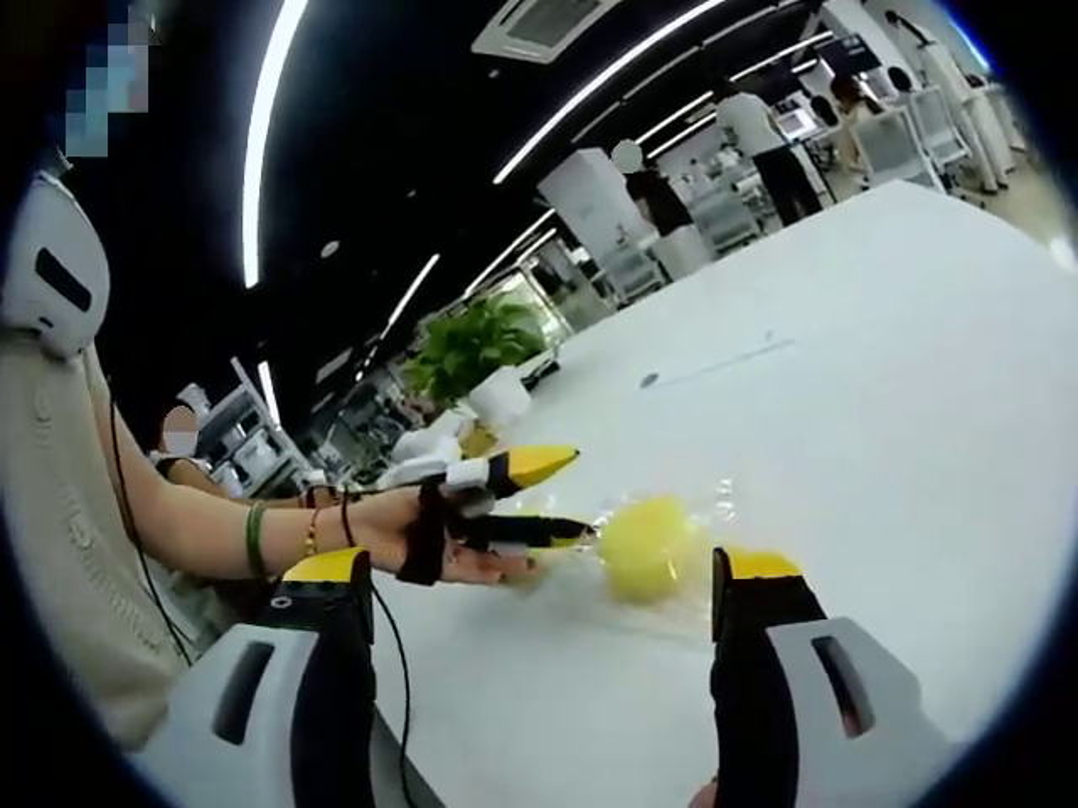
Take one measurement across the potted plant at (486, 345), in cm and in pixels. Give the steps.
True size ≈ 27.1 cm
Opposite edges: (460, 398), (508, 302)
Size in the image = √((508 - 460)² + (398 - 302)²) = 107 px
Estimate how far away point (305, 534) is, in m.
0.232
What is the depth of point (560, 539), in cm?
30.6
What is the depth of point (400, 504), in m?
0.269
